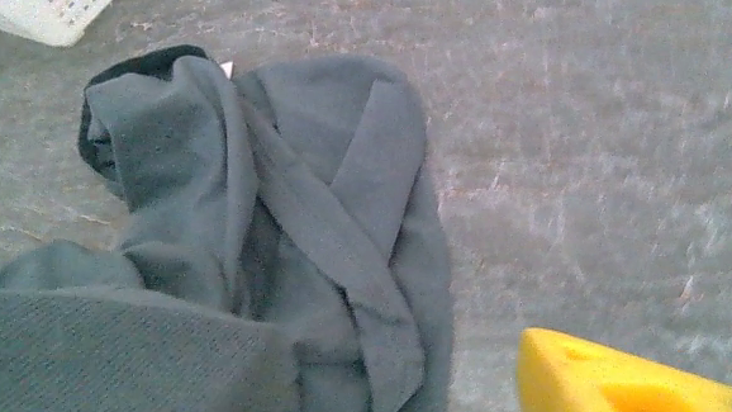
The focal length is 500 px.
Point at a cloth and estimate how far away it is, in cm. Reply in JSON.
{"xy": [296, 175], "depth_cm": 30.6}
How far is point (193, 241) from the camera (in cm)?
26.4
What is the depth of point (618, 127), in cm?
30.9
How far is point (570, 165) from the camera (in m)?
0.30
